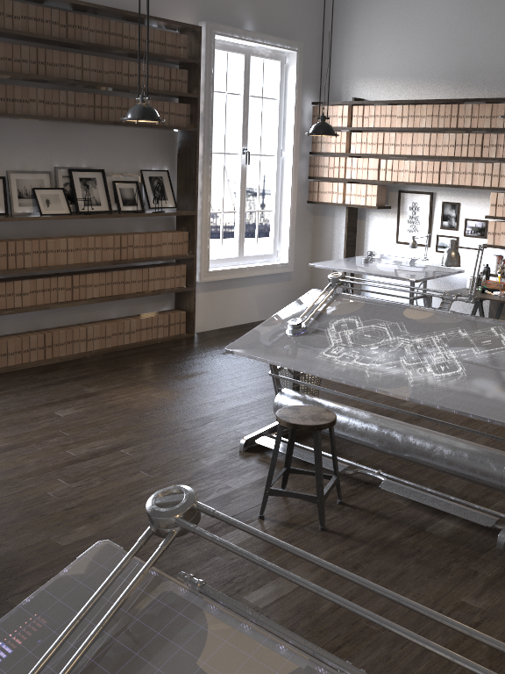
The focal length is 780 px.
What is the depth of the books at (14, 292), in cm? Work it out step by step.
Endpoints: (11, 280), (12, 308)
Physical span ≈ 23.3 cm
Span in pixels = sqrt((12 - 11)^2 + (308 - 280)^2) = 28 px
Depth = focal length * physical span / span in pixels = 780 * 23.3 / 28 = 649.1 cm
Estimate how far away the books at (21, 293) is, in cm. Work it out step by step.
Endpoints: (21, 280), (21, 306)
Physical span ≈ 22.3 cm
Span in pixels = 306 - 280 = 26 px
Depth = focal length * physical span / span in pixels = 780 * 22.3 / 26 = 669.0 cm
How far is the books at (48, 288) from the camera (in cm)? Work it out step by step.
Endpoints: (47, 277), (47, 303)
Physical span ≈ 22.8 cm
Span in pixels = 303 - 277 = 26 px
Depth = focal length * physical span / span in pixels = 780 * 22.8 / 26 = 684.0 cm
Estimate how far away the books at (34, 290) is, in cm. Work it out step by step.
Endpoints: (34, 278), (34, 305)
Physical span ≈ 23.2 cm
Span in pixels = 305 - 278 = 27 px
Depth = focal length * physical span / span in pixels = 780 * 23.2 / 27 = 670.2 cm
